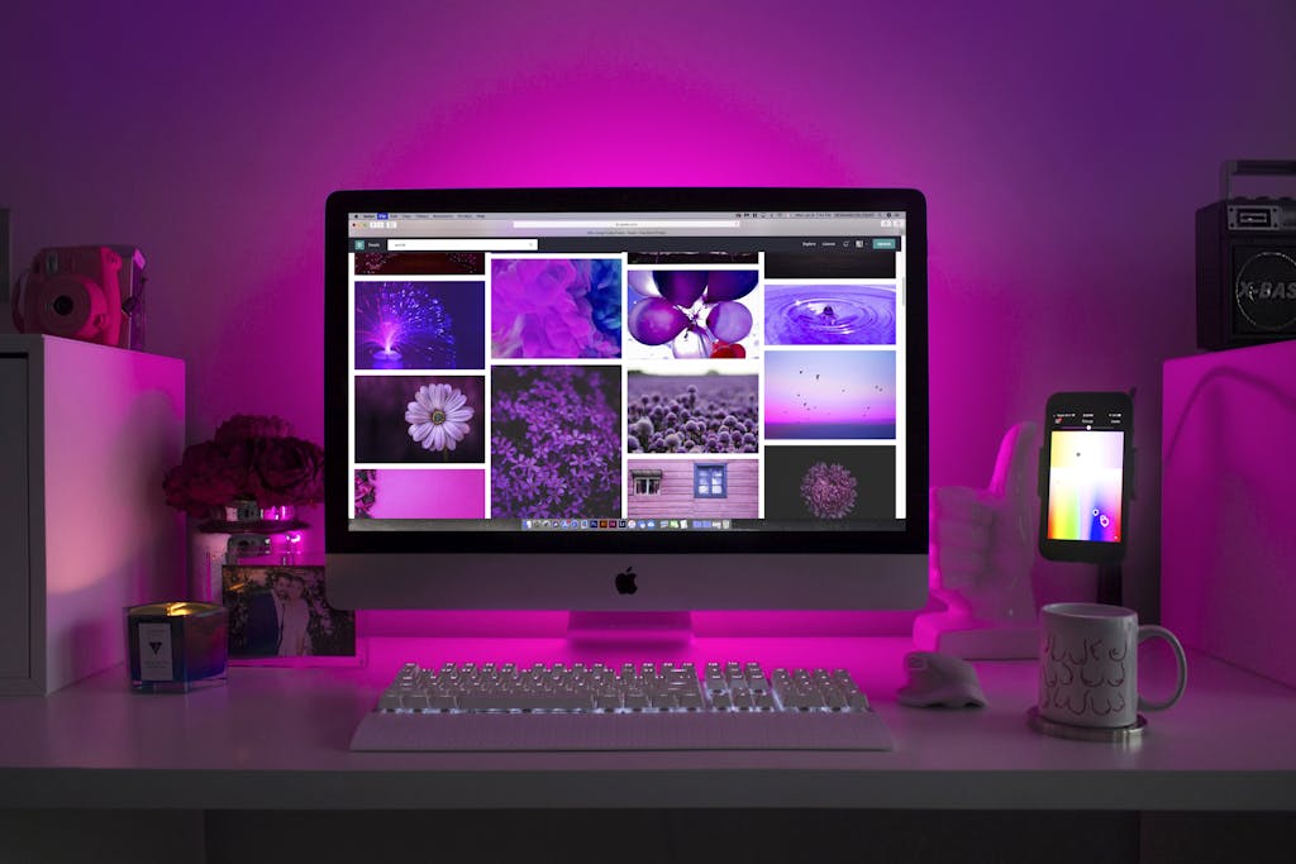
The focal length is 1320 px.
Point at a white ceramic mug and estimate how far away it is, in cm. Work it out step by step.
Location: (1096, 664)
Edges: (1039, 643), (1178, 697)
Apparent size = sqrt((1178 - 1039)^2 + (697 - 643)^2) = 149 px
True size: about 11.6 cm
Distance from the camera = focal length * true size / apparent size = 1320 * 11.6 / 149 = 102.8 cm
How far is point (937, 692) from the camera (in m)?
1.096
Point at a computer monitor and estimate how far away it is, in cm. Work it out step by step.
Location: (625, 400)
Edges: (329, 400), (925, 400)
Apparent size = 925 - 329 = 596 px
True size: about 55.0 cm
Distance from the camera = focal length * true size / apparent size = 1320 * 55.0 / 596 = 121.8 cm
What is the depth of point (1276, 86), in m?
1.454
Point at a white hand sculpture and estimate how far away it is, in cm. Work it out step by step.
Location: (990, 534)
Edges: (975, 614), (1016, 425)
Apparent size = sqrt((1016 - 975)^2 + (614 - 425)^2) = 193 px
True size: about 19.3 cm
Distance from the camera = focal length * true size / apparent size = 1320 * 19.3 / 193 = 132.0 cm
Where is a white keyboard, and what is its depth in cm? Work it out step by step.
Location: (619, 709)
Edges: (375, 709), (880, 720)
Apparent size = sqrt((880 - 375)^2 + (720 - 709)^2) = 505 px
True size: about 39.4 cm
Distance from the camera = focal length * true size / apparent size = 1320 * 39.4 / 505 = 103.0 cm
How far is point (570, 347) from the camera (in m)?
1.222
